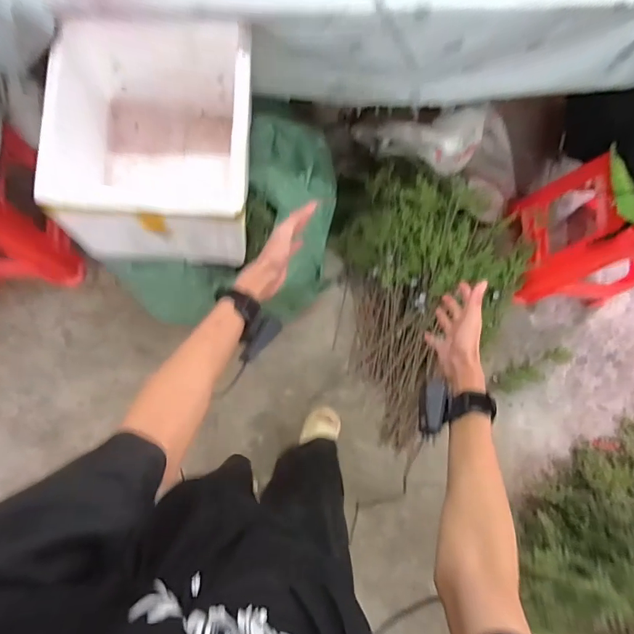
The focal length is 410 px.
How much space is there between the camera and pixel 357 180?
1.399m

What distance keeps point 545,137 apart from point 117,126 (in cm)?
141.2

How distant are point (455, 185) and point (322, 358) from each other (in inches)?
26.76

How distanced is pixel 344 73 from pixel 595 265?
89.6 centimetres

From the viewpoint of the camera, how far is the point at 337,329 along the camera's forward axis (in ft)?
4.815

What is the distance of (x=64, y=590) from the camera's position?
20.4 cm

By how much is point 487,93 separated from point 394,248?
0.444 m

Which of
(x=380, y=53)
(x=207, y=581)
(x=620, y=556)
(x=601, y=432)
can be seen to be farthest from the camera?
(x=601, y=432)

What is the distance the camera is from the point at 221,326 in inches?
18.21

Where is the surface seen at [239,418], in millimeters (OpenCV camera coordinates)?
(-270, 356, 1363)

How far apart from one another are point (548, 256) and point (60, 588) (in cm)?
150.6

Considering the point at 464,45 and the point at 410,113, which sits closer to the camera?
the point at 464,45

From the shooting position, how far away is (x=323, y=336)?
145.5 cm

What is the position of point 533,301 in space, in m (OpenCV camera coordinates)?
(0.758, -0.040, 1.520)

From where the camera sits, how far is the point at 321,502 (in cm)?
71.9

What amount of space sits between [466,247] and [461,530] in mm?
1046

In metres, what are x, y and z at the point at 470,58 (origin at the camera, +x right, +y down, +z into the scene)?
(0.344, -0.579, 1.042)

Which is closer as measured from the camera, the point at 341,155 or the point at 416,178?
the point at 416,178

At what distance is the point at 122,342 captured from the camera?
137.6cm

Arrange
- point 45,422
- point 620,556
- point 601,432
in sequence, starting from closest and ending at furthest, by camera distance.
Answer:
point 620,556 → point 45,422 → point 601,432

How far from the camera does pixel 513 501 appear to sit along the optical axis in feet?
4.612

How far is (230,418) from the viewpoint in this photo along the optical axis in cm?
134.8
